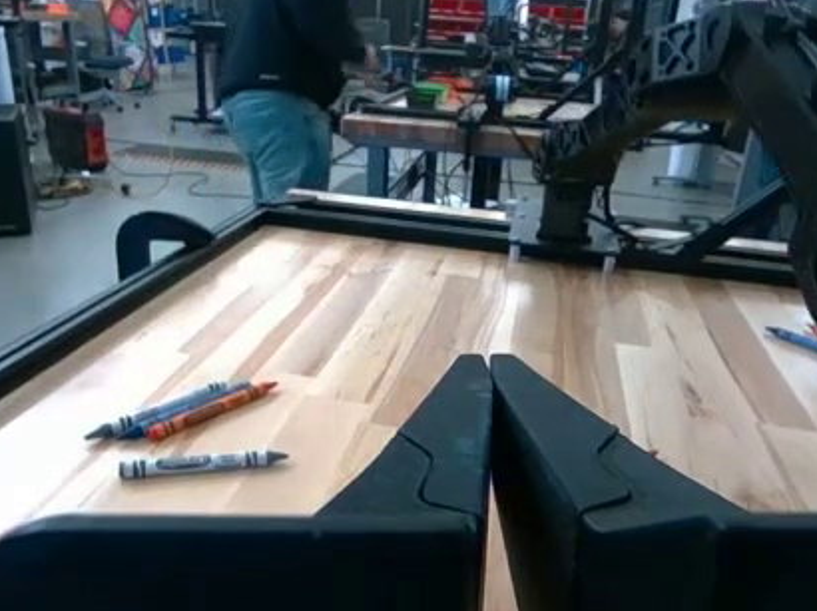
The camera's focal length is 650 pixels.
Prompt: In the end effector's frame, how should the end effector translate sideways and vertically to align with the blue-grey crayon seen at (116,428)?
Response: It's 20 centimetres left and 17 centimetres down.

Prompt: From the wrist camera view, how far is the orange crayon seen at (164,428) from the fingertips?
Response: roughly 34 centimetres

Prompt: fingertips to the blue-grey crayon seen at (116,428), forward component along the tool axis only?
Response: It's 24 centimetres.

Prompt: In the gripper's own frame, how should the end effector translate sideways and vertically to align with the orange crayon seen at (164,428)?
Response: Move the gripper 18 centimetres left and 17 centimetres down.

